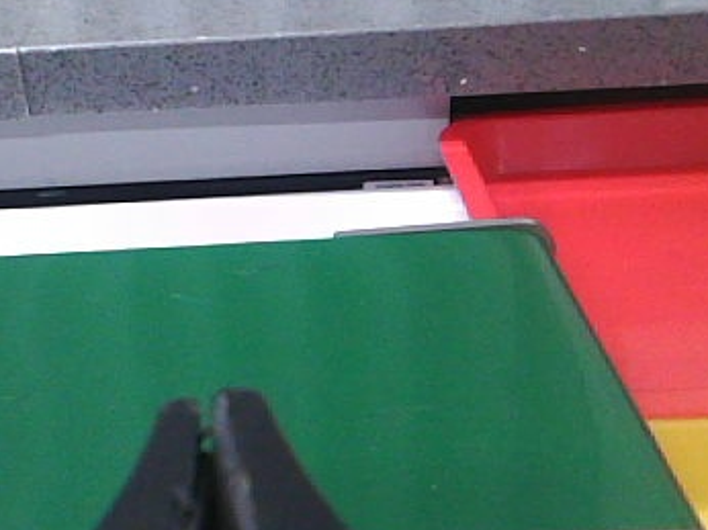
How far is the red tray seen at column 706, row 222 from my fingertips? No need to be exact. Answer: From the fingertips, the distance to the red tray seen at column 706, row 222 comes to 45 centimeters.
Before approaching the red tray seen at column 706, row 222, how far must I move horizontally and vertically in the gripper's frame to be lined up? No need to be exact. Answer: Aligning the claw with the red tray seen at column 706, row 222 in the end effector's frame takes 24 centimeters right and 11 centimeters down.
